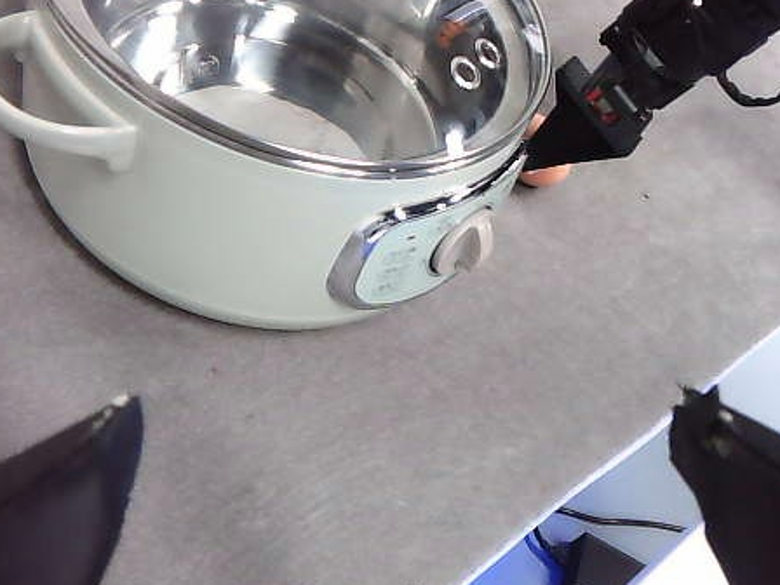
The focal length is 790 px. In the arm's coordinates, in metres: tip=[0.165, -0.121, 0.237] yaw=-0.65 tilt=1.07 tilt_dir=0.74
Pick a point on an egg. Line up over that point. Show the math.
Egg: at (547, 176)
Where the gripper would land: below the image
Gap right in the image ≈ 0.170 m
Gap up in the image ≈ 0.320 m
Image right, in the arm's axes = (cos(yaw), sin(yaw)) = (cos(-0.65), sin(-0.65)) = (0.796, -0.605)
Image up, in the arm's axes = (-sin(yaw), cos(yaw)) = (0.605, 0.796)
Move = gap right × image right + gap up × image up = 0.170 × (0.796, -0.605) + 0.320 × (0.605, 0.796) = (0.329, 0.152) m
Target = tip + move = (0.165, -0.121) + (0.329, 0.152) = (0.494, 0.031) m
Distance to move = √(0.329² + 0.152²) = 0.362 m
Lined up already (within 0.02 m)? 0.362 ≥ 0.02, so no
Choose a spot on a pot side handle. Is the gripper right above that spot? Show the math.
Pot side handle: at (13, 33)
Where the gripper would land: below the image
Gap right in the image ≈ -0.126 m
Gap up in the image ≈ 0.200 m
Image right, in the arm's axes = (cos(yaw), sin(yaw)) = (cos(-0.65), sin(-0.65)) = (0.796, -0.605)
Image up, in the arm's axes = (-sin(yaw), cos(yaw)) = (0.605, 0.796)
Move = gap right × image right + gap up × image up = -0.126 × (0.796, -0.605) + 0.200 × (0.605, 0.796) = (0.021, 0.235) m
Target = tip + move = (0.165, -0.121) + (0.021, 0.235) = (0.186, 0.114) m
Distance to move = √(0.021² + 0.235²) = 0.236 m
Lined up (within 0.02 m)? 0.236 ≥ 0.02, so no
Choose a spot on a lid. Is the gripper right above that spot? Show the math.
Lid: at (296, 6)
Where the gripper would land: below the image
Gap right in the image ≈ -0.017 m
Gap up in the image ≈ 0.333 m
Image right, in the arm's axes = (cos(yaw), sin(yaw)) = (cos(-0.65), sin(-0.65)) = (0.796, -0.605)
Image up, in the arm's axes = (-sin(yaw), cos(yaw)) = (0.605, 0.796)
Move = gap right × image right + gap up × image up = -0.017 × (0.796, -0.605) + 0.333 × (0.605, 0.796) = (0.188, 0.275) m
Target = tip + move = (0.165, -0.121) + (0.188, 0.275) = (0.353, 0.154) m
Distance to move = √(0.188² + 0.275²) = 0.333 m
Lined up (within 0.02 m)? 0.333 ≥ 0.02, so no
